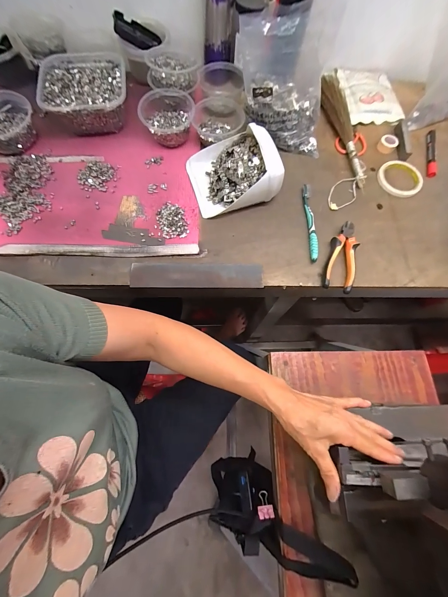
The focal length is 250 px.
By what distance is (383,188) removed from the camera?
0.570m

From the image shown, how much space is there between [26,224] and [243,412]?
0.924 meters

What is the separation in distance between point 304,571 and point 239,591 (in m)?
0.783

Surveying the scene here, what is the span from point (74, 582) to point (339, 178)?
2.411 feet

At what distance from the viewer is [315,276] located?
0.487 m

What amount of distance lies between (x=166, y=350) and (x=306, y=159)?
1.747 ft

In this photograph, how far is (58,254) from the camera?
1.567 ft

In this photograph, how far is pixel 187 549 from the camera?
2.937 ft

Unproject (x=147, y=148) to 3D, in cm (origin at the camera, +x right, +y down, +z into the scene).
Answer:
(-16.9, -33.4, 55.8)

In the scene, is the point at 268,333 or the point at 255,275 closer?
the point at 255,275

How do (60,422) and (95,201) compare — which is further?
(95,201)

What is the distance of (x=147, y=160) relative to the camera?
541mm

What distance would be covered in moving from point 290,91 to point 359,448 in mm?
655

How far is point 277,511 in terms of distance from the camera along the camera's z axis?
16.31 inches

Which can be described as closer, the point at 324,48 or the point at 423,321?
the point at 324,48

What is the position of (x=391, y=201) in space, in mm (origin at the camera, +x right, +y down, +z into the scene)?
(372, -216, 559)

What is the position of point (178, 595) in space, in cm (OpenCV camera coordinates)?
(-15.3, 99.4, 84.1)

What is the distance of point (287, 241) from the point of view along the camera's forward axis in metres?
0.513

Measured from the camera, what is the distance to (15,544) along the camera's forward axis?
0.619ft

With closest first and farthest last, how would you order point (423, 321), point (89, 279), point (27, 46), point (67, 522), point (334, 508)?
point (67, 522)
point (334, 508)
point (89, 279)
point (27, 46)
point (423, 321)

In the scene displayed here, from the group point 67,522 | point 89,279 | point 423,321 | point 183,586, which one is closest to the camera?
point 67,522

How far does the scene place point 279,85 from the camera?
536mm

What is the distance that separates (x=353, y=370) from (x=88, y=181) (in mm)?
647
